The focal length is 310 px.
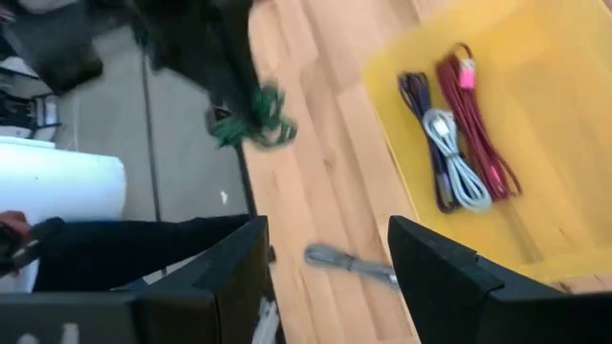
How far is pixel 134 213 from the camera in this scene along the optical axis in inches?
100.30

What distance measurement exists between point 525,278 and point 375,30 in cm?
40.5

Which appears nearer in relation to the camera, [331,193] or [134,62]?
[331,193]

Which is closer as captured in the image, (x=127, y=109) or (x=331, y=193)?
(x=331, y=193)

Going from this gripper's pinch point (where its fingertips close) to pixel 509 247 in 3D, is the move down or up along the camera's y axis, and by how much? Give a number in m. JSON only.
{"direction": "down", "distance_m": 0.052}

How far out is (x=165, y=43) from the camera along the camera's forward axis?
0.181 m

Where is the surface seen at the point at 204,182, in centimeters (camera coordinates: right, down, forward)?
(-64.4, 5.6, 201.5)

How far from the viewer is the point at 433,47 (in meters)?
0.357

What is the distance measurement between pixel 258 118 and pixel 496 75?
10.35 inches

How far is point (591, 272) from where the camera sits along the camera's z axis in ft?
0.845

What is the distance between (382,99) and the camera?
1.275 ft

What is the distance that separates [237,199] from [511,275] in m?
1.794

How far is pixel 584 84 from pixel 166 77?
2.643 meters

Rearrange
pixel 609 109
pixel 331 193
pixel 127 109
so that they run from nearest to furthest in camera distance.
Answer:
pixel 609 109 < pixel 331 193 < pixel 127 109

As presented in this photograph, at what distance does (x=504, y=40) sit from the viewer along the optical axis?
12.34 inches

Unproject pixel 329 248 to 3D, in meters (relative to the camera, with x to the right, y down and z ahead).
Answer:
(0.035, 0.099, 0.412)

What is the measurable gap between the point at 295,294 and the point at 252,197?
16.8 cm

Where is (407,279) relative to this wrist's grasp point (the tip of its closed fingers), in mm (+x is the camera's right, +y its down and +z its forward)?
(20, 13, -18)

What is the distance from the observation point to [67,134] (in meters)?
3.797

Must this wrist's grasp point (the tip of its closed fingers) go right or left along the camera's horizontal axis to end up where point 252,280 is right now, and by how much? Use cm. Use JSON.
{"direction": "left", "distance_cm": 2.4}

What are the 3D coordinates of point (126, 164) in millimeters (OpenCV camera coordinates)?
(-1557, -84, 2721)

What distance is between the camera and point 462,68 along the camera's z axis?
32.0cm

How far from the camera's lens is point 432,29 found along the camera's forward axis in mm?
346

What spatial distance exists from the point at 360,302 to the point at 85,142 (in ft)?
12.885

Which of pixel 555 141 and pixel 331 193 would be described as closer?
pixel 555 141

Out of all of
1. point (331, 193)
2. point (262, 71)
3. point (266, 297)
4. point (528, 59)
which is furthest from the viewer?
point (262, 71)

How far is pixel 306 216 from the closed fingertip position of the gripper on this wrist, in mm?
335
